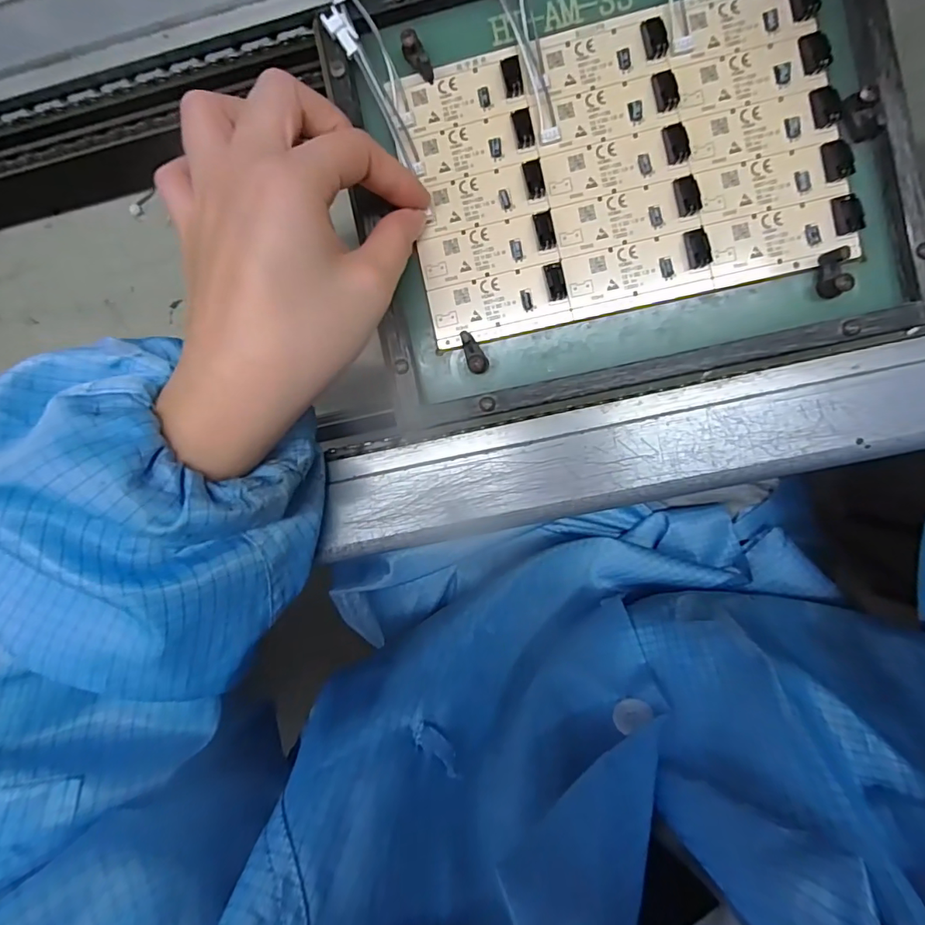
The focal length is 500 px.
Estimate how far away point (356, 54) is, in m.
0.228
